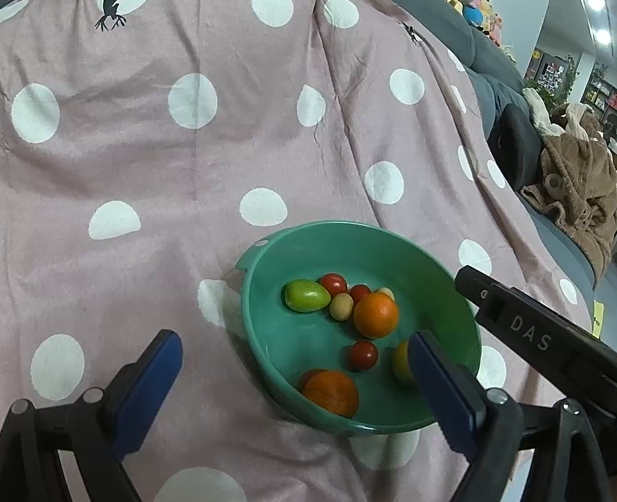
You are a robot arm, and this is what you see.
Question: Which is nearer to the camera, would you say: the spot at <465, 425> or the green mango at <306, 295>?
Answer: spot at <465, 425>

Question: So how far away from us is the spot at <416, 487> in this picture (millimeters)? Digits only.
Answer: 178

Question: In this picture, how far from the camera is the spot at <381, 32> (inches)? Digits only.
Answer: 16.3

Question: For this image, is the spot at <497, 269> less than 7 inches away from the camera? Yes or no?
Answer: No

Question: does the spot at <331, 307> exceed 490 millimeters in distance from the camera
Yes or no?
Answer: No

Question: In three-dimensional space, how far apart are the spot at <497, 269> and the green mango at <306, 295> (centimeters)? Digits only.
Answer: 34.3

